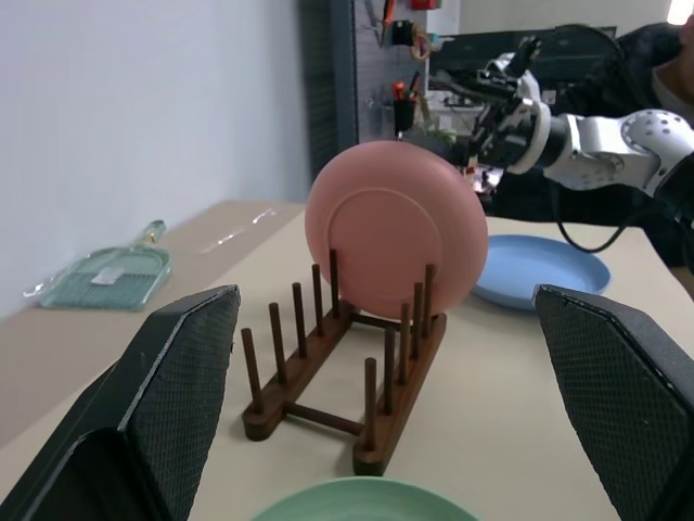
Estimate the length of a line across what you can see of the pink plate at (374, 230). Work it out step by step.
True size ≈ 17.4 cm
Endpoints: (307, 238), (484, 218)
Size in pixels = √((484 − 307)² + (238 − 218)²) = 178 px
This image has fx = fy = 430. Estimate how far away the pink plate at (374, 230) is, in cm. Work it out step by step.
Depth = focal length × true size / size in pixels = 430 × 17.4 / 178 = 42.0 cm
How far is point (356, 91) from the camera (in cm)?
114.1
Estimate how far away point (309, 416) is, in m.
0.336
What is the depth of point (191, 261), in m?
0.638
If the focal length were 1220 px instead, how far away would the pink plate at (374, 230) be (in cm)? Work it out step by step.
Depth = focal length × true size / size in pixels = 1220 × 17.4 / 178 = 119.3 cm
